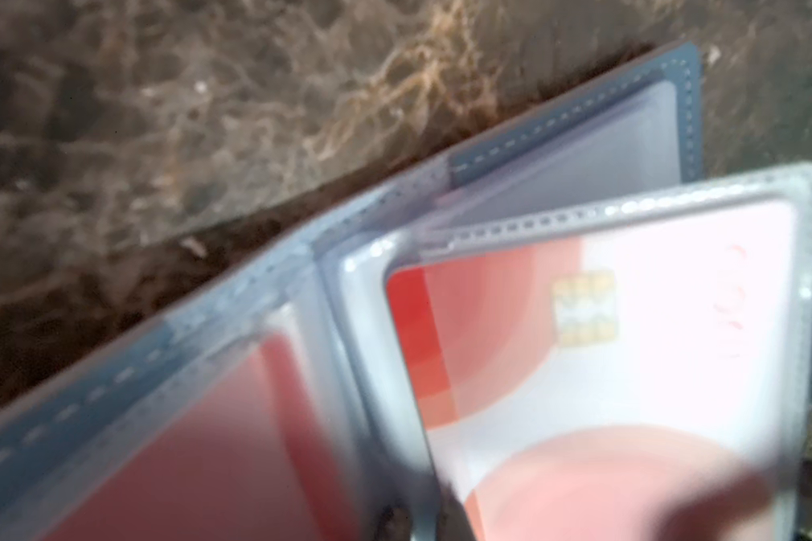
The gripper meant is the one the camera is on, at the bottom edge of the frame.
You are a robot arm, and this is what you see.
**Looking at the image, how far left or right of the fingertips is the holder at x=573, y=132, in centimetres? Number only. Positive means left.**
-2.7

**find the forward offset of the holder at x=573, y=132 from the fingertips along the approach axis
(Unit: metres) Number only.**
0.024

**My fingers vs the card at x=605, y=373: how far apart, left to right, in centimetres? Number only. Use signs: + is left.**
-2.8

